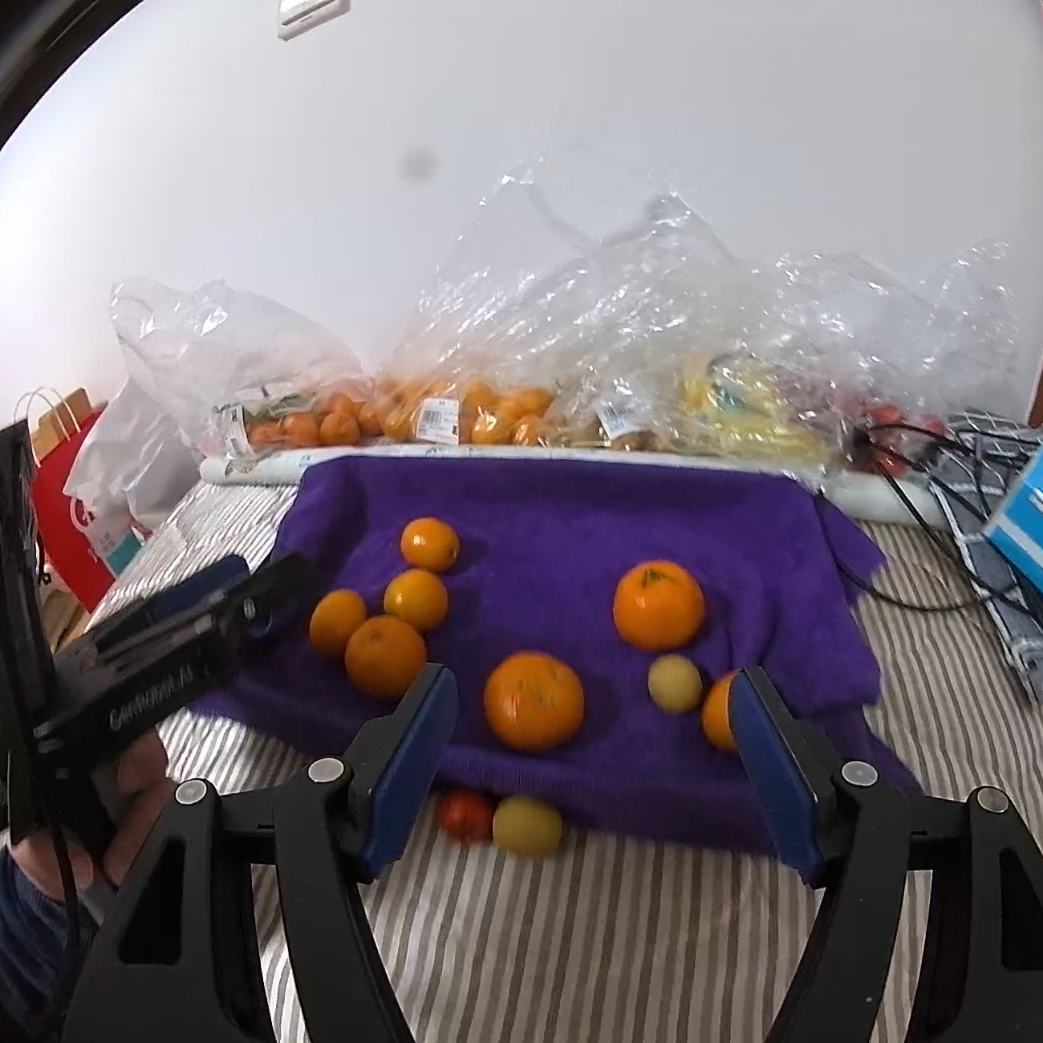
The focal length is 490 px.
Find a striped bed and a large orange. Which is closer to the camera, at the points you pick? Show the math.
Striped bed: at (664, 923), depth: about 14.7 cm
Large orange: at (533, 700), depth: about 19.2 cm
Depths: 14.7 < 19.2
Closer: striped bed
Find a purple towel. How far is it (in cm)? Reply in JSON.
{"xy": [568, 514], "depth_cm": 32.4}
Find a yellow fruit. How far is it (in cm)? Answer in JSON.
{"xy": [528, 825], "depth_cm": 16.2}
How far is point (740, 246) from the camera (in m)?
0.362
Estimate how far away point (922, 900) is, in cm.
13.2
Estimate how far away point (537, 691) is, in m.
0.194
